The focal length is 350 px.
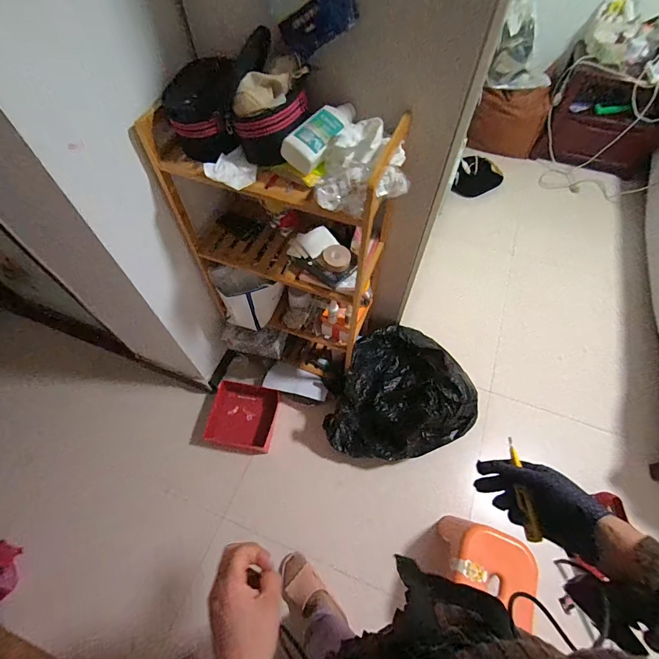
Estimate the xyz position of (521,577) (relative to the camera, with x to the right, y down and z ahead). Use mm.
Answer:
(546, 705, 1008)

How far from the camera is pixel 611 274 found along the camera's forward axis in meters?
2.14

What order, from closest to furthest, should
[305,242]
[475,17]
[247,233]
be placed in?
[475,17] → [305,242] → [247,233]

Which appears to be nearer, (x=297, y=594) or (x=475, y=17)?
(x=475, y=17)

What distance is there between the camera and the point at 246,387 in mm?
1553

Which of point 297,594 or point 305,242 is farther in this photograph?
point 297,594

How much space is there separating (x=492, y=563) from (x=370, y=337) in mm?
852

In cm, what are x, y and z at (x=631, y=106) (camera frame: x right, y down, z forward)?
(174.2, -128.4, 203.9)

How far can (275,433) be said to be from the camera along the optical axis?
1490 mm

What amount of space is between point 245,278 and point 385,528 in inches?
43.14

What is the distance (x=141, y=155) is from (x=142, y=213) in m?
0.13

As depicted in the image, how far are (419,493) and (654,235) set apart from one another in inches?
75.36

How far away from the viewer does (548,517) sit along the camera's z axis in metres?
0.44

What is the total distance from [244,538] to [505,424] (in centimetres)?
120.0

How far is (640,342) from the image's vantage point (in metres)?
1.75

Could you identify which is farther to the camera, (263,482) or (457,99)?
(263,482)

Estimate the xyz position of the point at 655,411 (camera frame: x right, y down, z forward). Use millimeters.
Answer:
(1481, 371, 1607)

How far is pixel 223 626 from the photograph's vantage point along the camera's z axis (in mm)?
351

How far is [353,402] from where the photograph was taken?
1364 millimetres

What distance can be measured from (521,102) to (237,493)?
2770 mm

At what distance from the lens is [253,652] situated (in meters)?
0.34

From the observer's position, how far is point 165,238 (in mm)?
948

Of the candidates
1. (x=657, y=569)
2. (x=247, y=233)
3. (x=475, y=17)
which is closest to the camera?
(x=657, y=569)
